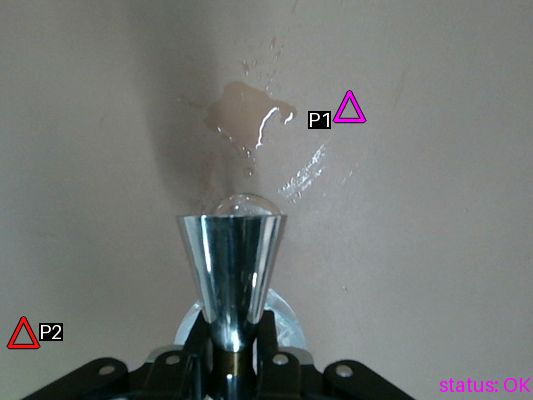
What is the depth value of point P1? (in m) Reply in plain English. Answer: The distance between the camera and point P1 comes out to 0.289 m.
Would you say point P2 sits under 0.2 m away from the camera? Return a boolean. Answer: False
